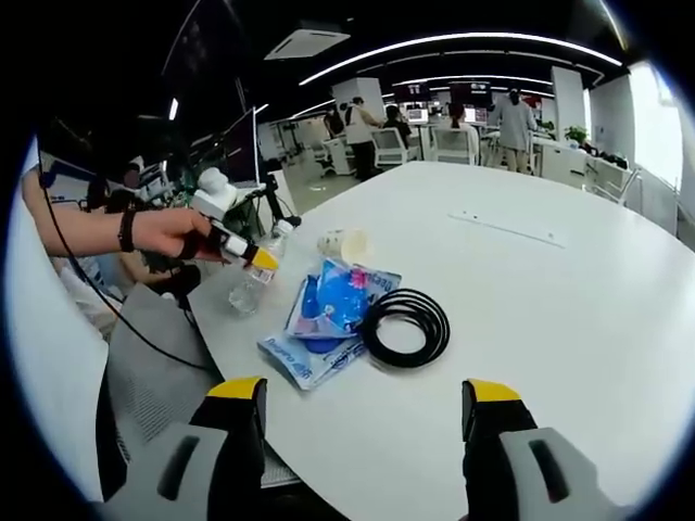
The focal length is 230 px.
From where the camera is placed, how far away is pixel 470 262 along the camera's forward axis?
1.242 ft

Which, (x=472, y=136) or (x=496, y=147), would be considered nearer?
(x=472, y=136)

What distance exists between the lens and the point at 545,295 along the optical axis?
0.28 m

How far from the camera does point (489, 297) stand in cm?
30.5

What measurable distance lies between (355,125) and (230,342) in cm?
343.0

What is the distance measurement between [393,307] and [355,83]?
547.2 centimetres

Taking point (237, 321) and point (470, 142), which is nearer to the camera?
point (237, 321)

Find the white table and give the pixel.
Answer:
[565,293]

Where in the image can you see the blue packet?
(326, 315)

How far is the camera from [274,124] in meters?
4.29

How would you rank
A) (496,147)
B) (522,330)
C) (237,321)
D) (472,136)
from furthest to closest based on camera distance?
(496,147), (472,136), (237,321), (522,330)

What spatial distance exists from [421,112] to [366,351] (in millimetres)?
3876

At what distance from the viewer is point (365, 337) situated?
0.898ft

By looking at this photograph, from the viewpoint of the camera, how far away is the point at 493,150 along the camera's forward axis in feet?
8.27

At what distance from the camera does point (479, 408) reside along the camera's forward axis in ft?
0.24

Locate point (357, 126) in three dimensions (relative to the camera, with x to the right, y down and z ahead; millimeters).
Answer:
(-17, -2153, 2886)

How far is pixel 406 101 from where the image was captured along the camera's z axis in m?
2.91

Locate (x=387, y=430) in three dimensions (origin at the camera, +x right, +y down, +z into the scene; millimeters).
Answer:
(29, 163, 195)

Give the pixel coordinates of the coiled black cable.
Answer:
(405, 326)

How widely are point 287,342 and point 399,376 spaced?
0.16 m
